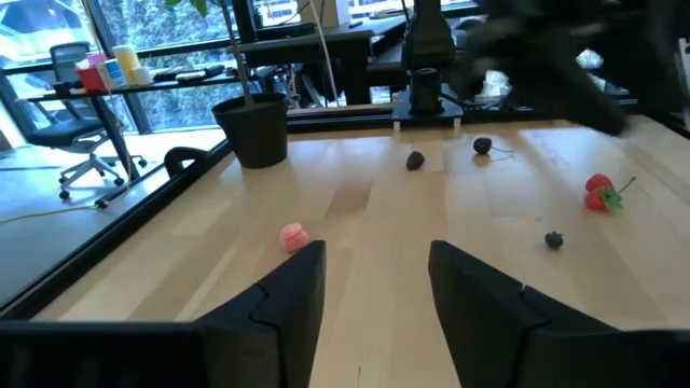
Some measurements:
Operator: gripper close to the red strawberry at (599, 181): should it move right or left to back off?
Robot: left
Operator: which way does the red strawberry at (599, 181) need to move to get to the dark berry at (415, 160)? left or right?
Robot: left
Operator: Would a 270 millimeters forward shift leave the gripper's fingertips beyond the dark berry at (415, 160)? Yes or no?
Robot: No.
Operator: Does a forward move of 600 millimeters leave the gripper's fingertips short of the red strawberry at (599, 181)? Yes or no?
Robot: No.
